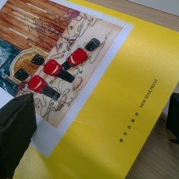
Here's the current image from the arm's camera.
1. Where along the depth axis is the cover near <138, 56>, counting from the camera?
121 mm
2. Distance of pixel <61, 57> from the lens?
137 mm
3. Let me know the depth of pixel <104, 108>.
95 mm
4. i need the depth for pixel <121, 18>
138 mm
